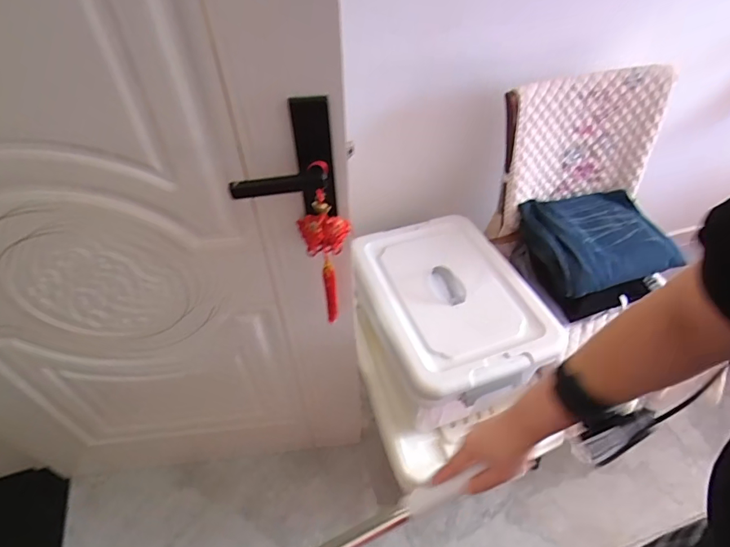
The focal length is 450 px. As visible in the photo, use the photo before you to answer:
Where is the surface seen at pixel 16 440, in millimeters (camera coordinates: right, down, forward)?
(-786, 376, 1050)

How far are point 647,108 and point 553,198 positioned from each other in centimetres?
27.4

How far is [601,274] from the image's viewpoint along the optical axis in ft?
3.06

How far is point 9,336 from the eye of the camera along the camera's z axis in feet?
2.49

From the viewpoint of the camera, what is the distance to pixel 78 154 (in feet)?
1.71

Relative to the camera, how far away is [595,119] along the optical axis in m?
0.97

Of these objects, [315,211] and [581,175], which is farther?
[581,175]

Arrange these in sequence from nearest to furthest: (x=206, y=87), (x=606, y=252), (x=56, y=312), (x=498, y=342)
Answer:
1. (x=206, y=87)
2. (x=56, y=312)
3. (x=498, y=342)
4. (x=606, y=252)

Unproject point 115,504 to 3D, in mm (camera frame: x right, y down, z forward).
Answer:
(-634, 587, 1192)

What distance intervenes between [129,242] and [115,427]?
61.6 cm

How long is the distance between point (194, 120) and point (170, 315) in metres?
0.38

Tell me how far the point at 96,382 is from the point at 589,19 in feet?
4.56

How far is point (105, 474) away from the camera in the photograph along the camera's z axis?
4.013ft

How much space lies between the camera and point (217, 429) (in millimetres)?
1122

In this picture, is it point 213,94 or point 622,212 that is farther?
point 622,212

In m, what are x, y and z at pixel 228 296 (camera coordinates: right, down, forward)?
(-0.225, 0.037, 0.752)

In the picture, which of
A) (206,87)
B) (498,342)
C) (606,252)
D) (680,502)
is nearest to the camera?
(206,87)

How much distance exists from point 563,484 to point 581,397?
36.49 inches

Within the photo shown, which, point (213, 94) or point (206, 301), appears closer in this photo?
point (213, 94)

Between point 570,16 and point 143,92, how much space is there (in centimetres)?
103.0

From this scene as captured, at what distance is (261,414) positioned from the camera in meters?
1.10

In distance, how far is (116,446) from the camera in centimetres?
112.6

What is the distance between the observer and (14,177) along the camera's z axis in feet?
1.77
